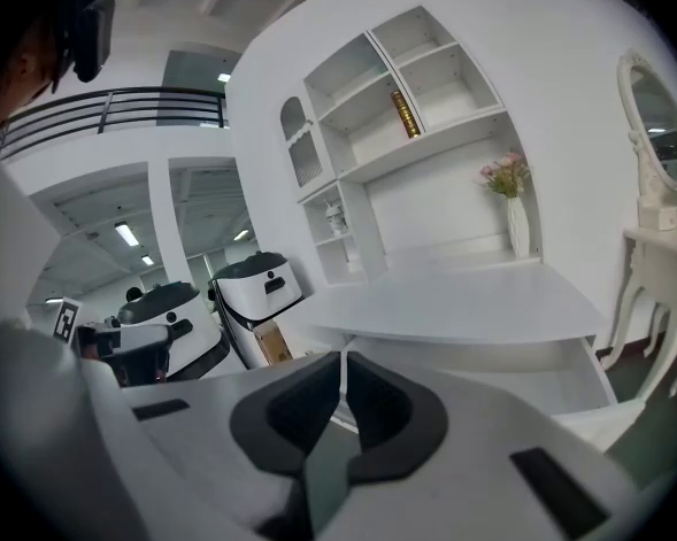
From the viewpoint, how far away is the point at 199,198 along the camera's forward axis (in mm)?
2472

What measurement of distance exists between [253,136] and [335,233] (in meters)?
1.472

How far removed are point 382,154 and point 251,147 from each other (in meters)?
1.560

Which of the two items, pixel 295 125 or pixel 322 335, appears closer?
pixel 322 335

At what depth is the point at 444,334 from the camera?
1.042 feet

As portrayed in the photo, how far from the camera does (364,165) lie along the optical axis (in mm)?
650

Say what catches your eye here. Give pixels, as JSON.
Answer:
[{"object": "drawer", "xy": [523, 376]}]

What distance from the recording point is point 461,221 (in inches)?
26.45

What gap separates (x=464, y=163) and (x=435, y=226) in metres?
0.322

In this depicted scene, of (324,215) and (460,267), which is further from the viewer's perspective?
(324,215)

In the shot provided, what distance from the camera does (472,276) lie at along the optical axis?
508mm

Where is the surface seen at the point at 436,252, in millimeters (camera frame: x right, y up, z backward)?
(482, 89, -786)

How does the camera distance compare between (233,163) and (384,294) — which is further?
(233,163)

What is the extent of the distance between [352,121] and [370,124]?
0.346 ft

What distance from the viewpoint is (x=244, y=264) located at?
108.8 centimetres

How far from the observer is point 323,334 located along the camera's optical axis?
1.813 feet

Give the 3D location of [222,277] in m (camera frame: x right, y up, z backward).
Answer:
(-0.801, -0.051, -1.081)

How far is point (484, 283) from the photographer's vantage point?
44.0 cm
